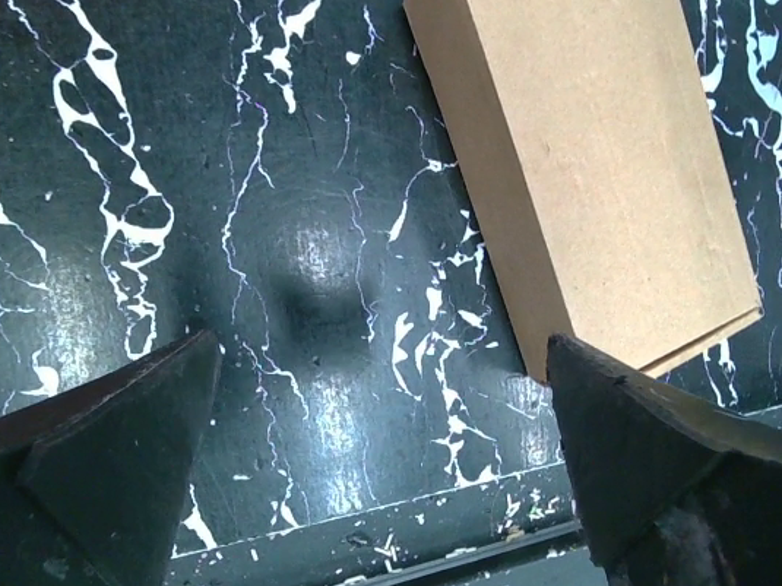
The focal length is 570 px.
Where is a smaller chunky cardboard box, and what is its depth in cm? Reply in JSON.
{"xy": [548, 25], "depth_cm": 20.9}
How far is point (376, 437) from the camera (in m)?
0.250
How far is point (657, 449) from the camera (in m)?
0.086
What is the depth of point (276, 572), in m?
0.246
